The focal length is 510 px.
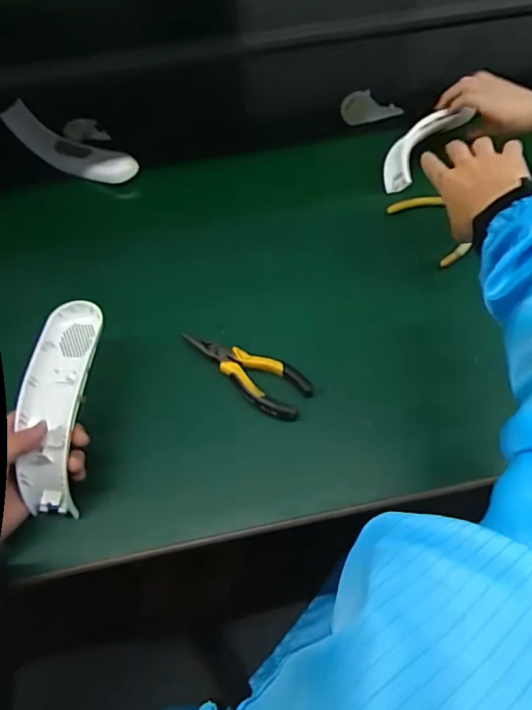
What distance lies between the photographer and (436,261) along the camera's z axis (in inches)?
23.65

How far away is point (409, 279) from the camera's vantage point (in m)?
0.601

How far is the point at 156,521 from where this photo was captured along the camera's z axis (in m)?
0.463

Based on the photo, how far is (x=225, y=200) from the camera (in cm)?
70.6

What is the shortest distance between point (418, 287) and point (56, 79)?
0.737 metres

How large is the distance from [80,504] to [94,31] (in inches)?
40.96

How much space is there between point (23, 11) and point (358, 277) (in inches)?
38.87

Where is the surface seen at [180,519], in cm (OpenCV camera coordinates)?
(-7.7, 15.0, 46.3)

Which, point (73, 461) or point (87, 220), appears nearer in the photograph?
point (73, 461)

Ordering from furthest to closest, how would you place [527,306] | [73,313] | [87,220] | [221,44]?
[221,44]
[87,220]
[73,313]
[527,306]

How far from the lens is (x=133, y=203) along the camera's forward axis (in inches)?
28.46

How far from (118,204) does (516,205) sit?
20.59 inches

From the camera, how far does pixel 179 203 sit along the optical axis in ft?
2.327

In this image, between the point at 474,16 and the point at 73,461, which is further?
the point at 474,16

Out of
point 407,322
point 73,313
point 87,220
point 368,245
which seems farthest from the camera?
point 87,220

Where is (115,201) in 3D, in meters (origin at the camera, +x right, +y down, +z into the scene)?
(-0.211, -0.216, 0.730)

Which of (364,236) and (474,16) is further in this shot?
(474,16)

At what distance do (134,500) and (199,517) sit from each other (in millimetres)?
64

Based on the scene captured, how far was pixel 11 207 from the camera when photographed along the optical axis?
0.723m

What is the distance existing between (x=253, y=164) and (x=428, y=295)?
0.334 metres

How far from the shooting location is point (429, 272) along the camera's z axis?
23.60 inches

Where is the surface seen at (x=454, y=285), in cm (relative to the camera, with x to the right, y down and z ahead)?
(21.5, -7.9, 58.1)

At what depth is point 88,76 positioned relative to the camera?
2.986 ft
